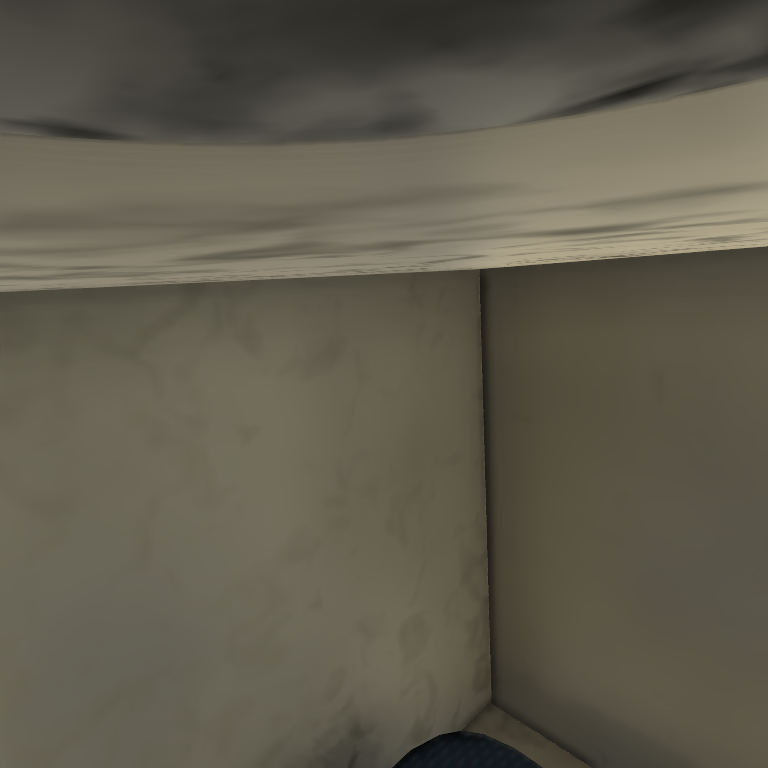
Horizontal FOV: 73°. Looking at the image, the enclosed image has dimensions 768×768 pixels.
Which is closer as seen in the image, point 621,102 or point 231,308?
point 621,102

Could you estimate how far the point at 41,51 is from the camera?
0.143 feet

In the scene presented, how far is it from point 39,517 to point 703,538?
11.56 inches

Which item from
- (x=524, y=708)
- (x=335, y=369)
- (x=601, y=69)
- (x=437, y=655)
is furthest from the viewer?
(x=524, y=708)

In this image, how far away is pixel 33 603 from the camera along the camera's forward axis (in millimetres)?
177

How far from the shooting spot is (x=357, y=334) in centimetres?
26.4

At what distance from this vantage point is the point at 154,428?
0.652 ft

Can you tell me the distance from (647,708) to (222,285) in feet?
1.080

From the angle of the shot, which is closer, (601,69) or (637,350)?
(601,69)

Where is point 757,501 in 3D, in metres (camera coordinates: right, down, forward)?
(0.175, 0.055, 0.243)

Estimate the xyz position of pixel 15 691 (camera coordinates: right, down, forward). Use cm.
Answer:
(-12.5, 10.4, 17.5)

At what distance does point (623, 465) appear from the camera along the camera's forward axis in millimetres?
286

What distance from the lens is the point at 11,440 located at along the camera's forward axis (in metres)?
0.168

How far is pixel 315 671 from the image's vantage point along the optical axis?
266 mm

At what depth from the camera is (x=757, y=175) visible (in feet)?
0.103

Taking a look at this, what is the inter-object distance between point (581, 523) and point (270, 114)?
0.999 feet

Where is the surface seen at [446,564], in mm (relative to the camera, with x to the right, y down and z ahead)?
(40, 116, 334)

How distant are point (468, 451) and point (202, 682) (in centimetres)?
19.6

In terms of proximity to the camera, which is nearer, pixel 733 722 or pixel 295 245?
pixel 295 245

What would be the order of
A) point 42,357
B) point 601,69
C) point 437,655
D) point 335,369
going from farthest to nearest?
point 437,655, point 335,369, point 42,357, point 601,69

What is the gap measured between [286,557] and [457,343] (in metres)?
0.159

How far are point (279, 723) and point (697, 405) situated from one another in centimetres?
25.7

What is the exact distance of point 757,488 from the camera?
24.2 centimetres
